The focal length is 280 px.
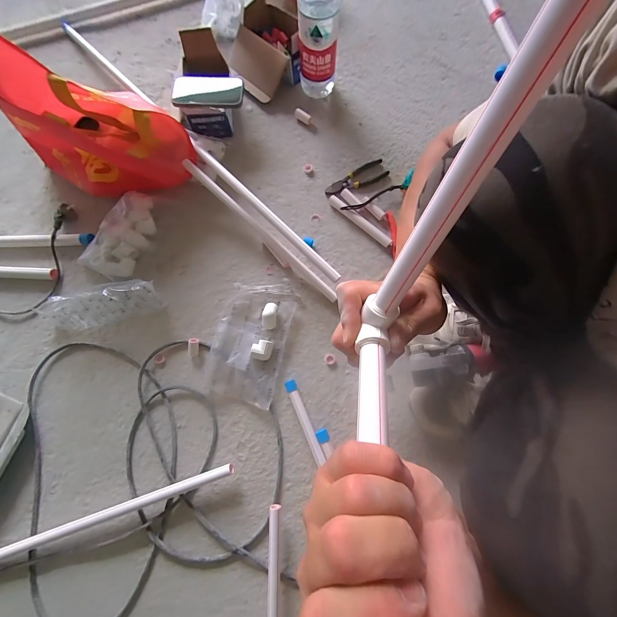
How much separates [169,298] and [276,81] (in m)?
0.62

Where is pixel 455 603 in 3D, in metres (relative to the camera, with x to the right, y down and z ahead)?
(0.066, 0.132, 0.124)

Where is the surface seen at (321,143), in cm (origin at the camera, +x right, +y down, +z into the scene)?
(3.2, -42.0, 70.1)

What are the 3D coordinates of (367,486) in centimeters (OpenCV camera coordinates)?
(2.9, 8.7, 13.5)

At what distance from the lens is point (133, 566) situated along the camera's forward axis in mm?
516

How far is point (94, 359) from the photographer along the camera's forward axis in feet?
1.97

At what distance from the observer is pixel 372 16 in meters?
0.79

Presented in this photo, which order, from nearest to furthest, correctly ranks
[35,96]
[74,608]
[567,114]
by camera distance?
[567,114]
[74,608]
[35,96]

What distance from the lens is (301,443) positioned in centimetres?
55.7

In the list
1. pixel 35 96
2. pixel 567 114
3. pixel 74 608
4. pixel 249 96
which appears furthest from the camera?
pixel 249 96

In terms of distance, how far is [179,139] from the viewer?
24.13 inches

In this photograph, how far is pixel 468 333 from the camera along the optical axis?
0.50 m

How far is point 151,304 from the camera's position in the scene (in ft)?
1.91

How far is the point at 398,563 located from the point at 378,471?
0.04 m

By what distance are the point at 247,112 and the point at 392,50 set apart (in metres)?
0.44

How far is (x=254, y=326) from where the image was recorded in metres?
0.60

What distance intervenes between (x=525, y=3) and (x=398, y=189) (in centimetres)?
68.1

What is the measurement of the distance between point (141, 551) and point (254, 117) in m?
0.99

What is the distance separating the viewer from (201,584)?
50.9 cm

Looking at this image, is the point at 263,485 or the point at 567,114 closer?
the point at 567,114

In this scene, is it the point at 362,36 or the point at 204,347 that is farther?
the point at 362,36

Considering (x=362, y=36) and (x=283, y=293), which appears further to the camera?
(x=362, y=36)

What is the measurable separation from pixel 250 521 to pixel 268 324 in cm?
37.7
